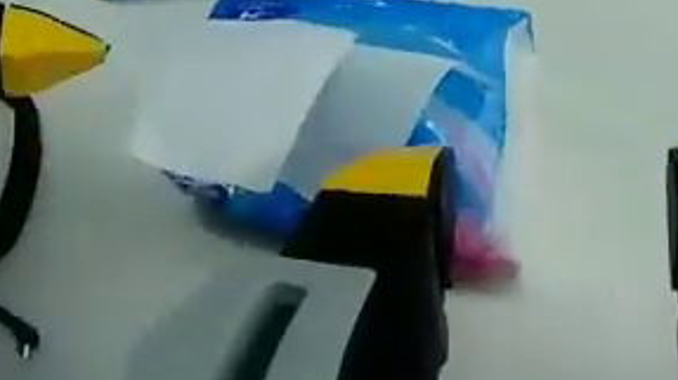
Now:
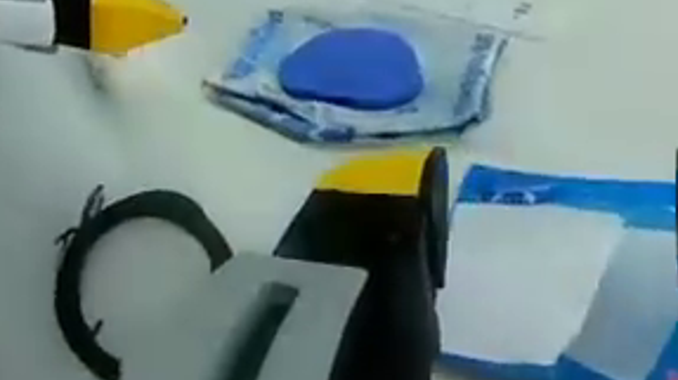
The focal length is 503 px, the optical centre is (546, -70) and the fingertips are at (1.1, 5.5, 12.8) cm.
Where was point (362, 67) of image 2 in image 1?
out of view
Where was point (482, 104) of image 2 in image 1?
out of view
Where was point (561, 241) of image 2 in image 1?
[286, 56]
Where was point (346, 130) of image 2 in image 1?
out of view
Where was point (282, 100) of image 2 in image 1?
out of view
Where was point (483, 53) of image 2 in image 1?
out of view
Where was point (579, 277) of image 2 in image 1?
[301, 93]
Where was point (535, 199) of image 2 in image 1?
[274, 13]
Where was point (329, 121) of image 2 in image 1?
out of view
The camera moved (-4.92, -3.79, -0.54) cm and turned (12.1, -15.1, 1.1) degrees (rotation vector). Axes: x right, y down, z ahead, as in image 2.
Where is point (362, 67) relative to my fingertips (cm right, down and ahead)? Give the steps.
In image 1: out of view, so can't triangulate
Depth by eye ≈ 32.8 cm
Right of the camera ≈ -13.0 cm
Down from the camera ≈ 9.7 cm
Offset = (right, down, depth) - fingertips = (-13.0, 9.7, 32.8) - (1.1, 5.5, 12.8) = (-14.1, 4.2, 20.0) cm
Between the fingers? no
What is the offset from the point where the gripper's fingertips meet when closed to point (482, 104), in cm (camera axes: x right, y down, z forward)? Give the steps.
In image 1: out of view, so can't triangulate
Depth by eye ≈ 28.8 cm
Right of the camera ≈ -3.9 cm
Down from the camera ≈ 10.5 cm
Offset = (right, down, depth) - fingertips = (-3.9, 10.5, 28.8) - (1.1, 5.5, 12.8) = (-5.0, 5.0, 16.0) cm
Between the fingers? no
